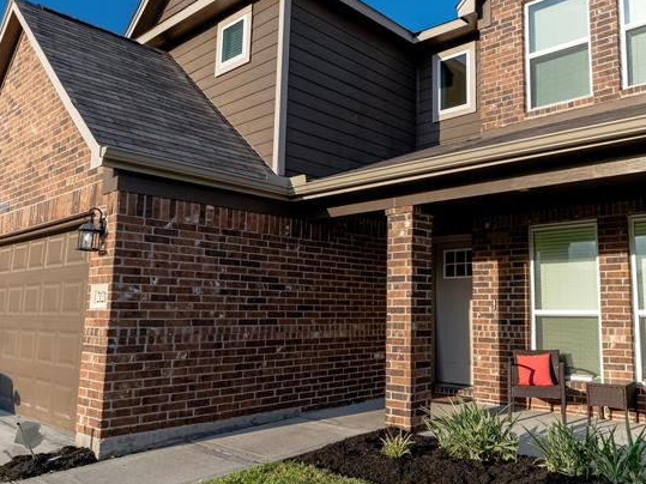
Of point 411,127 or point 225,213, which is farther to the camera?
point 411,127

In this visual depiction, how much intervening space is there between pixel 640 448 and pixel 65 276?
269 inches

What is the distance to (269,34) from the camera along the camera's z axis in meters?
8.47

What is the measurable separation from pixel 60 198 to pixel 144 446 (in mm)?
3331

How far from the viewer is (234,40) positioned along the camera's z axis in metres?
9.37

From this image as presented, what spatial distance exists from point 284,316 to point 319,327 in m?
0.62

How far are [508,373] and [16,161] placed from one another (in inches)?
309

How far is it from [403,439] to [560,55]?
17.2 feet

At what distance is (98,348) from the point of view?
6.31 m

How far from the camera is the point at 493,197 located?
19.5ft

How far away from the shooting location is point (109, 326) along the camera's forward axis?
20.4 feet

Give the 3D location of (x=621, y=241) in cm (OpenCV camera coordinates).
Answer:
(363, 0, 612)

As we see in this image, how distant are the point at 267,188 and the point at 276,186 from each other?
0.45ft

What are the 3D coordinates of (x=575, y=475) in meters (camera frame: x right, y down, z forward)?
(2.07, 1.92, 4.22)

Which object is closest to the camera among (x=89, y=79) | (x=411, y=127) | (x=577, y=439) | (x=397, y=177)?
(x=577, y=439)

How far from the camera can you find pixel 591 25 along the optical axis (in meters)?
6.42

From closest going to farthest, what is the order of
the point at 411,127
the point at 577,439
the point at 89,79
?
the point at 577,439 → the point at 89,79 → the point at 411,127

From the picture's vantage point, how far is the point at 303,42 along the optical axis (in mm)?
8452

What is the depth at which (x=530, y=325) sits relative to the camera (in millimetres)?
7059

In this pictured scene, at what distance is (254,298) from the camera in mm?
7346

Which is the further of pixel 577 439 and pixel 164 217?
pixel 164 217

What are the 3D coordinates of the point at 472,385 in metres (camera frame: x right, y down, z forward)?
(2.25, 2.14, 7.92)
